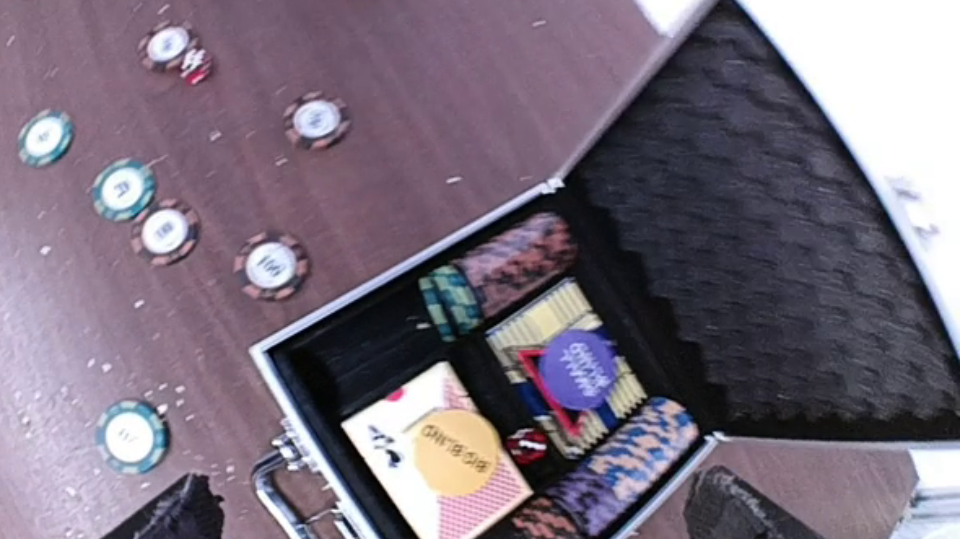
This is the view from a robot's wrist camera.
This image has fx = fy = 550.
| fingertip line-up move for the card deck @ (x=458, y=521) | 0.3 cm to the right, 16.6 cm down |
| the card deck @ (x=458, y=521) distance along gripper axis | 11.2 cm |
